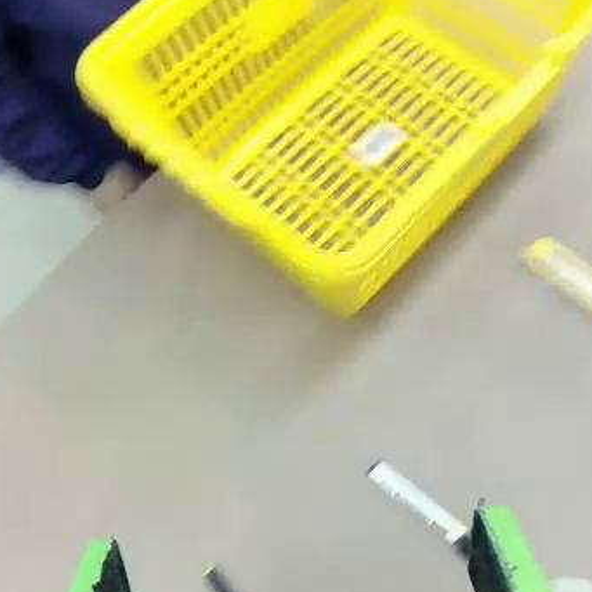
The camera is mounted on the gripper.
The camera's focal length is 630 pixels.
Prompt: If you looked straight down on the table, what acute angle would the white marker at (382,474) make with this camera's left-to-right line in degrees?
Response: 39°

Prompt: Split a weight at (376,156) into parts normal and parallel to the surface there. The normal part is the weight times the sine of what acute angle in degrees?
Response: 88°

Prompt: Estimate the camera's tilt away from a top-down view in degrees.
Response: 21°

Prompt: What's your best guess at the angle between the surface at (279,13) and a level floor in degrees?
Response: 82°

